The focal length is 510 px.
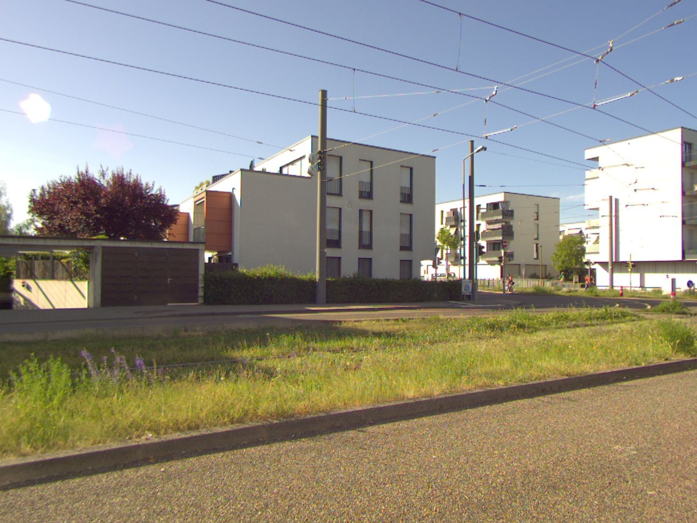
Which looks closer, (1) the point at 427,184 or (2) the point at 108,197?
(2) the point at 108,197

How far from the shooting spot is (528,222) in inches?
3098

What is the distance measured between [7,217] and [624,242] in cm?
6569

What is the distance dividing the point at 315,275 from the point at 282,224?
4863 mm

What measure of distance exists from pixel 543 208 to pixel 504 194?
844 centimetres

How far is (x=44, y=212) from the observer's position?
30641 millimetres

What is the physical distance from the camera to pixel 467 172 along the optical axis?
112 feet

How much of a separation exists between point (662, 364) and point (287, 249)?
2203 cm

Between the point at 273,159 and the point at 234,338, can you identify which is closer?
the point at 234,338

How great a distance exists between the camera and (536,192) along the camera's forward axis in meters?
79.6

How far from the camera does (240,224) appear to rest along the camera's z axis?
2665cm

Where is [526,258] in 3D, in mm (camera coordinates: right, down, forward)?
(26921, -436, 78500)

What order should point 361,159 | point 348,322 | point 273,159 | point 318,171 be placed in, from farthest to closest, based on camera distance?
1. point 273,159
2. point 361,159
3. point 318,171
4. point 348,322

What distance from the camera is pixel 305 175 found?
28886mm

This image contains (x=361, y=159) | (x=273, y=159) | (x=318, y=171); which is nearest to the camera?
(x=318, y=171)

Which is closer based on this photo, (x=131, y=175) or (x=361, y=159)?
(x=131, y=175)

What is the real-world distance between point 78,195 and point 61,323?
15.8 m

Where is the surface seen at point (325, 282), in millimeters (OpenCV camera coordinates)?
(-1179, 970, 25105)

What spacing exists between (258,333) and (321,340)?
2061 mm

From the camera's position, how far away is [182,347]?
364 inches

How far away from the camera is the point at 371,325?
43.0 feet

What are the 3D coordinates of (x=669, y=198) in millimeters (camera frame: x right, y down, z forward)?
(33536, -6371, 54716)

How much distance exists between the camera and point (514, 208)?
77190 mm
